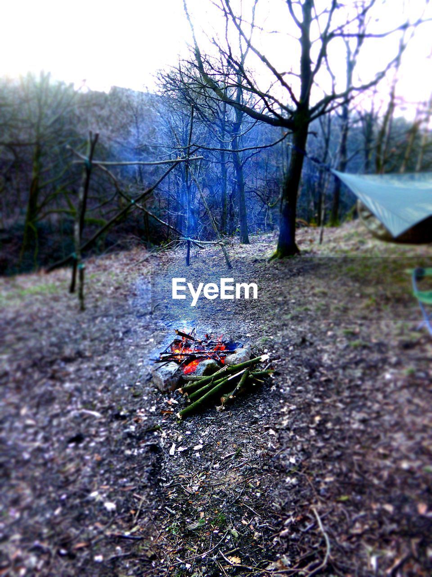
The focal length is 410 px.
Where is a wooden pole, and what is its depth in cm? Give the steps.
Pixel: (81, 219)
Edges: (81, 309), (90, 133)
Apparent size = sqrt((90 - 81)^2 + (309 - 133)^2) = 176 px
Physical size ≈ 200.0 cm
Distance from the camera = focal length * physical size / apparent size = 410 * 200.0 / 176 = 465.9 cm
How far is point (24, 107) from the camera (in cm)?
427.6
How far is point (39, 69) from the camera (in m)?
4.478
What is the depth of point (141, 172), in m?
5.322
